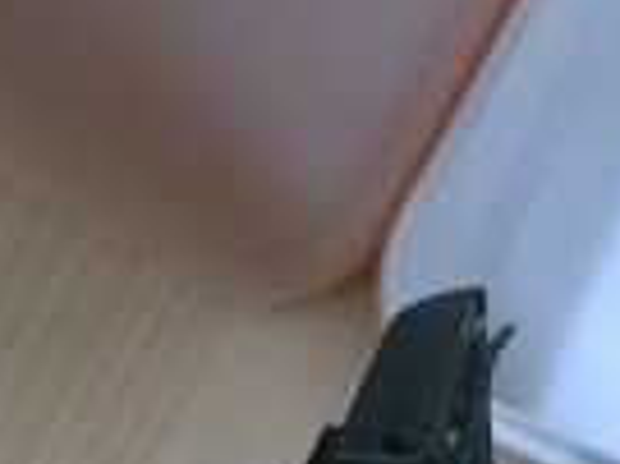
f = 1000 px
> Any idea how far the spot at pixel <544, 57> is from the spot at pixel <190, 397> in mm? Roughly is fine.
92 mm.
> Between the spot at pixel <548, 328> and the spot at pixel <94, 163>, what's the distance in mm? Roughly is fine.
83 mm.
> Which one is deeper in the image, the spot at pixel <548, 328> or the spot at pixel <94, 163>?
The spot at pixel <548, 328>.
> Measured from the camera, is the spot at pixel <544, 57> farther than the spot at pixel <144, 98>? Write 1 for yes and 0 for no.
1
> Depth reading at the spot at pixel <34, 392> in mm? Roughly is fine.
203 mm.
> Between the spot at pixel <190, 397> and the spot at pixel <328, 57>, which is nearer the lens?
The spot at pixel <328, 57>.
